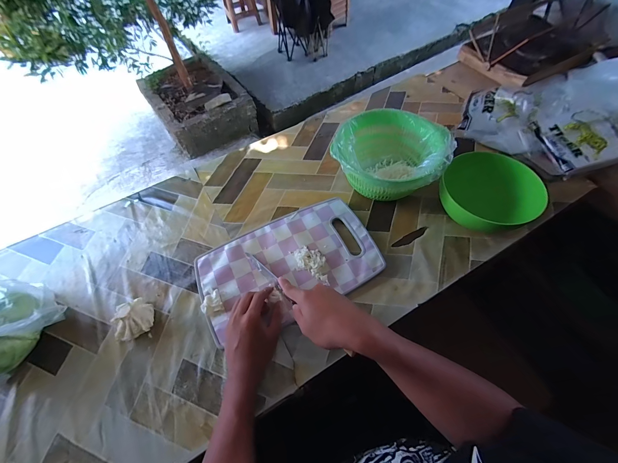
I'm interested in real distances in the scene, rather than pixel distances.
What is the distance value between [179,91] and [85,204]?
1185 millimetres

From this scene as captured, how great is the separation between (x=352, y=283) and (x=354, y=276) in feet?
0.05

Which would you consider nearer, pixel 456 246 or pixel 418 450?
pixel 418 450

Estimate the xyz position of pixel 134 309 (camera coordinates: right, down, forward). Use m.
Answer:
(-0.311, 0.140, 0.472)

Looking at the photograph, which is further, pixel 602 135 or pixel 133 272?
pixel 602 135

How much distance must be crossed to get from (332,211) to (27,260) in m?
0.69

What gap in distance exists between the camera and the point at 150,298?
20.70 inches

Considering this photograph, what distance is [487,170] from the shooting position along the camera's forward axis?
0.60m

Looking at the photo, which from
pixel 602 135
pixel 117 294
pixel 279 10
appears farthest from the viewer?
pixel 279 10

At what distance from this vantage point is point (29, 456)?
1.314 feet

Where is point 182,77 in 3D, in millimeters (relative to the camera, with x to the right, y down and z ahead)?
(-997, -1215, 2079)

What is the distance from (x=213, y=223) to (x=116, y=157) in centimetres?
215.9

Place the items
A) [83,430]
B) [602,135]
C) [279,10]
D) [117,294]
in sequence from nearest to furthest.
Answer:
[83,430], [117,294], [602,135], [279,10]

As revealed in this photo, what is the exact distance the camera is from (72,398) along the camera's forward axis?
441 millimetres

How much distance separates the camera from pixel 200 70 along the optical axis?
7.760 ft

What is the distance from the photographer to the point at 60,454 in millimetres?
402

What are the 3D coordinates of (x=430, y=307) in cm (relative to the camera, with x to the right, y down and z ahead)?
(52.5, 33.0, 114.3)

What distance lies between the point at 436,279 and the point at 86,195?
8.188 feet

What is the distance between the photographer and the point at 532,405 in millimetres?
955

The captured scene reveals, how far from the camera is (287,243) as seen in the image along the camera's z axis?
56.3 centimetres

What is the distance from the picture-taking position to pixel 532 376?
0.94m

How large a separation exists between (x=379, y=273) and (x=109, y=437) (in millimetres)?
523

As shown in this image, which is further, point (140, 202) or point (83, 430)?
point (140, 202)
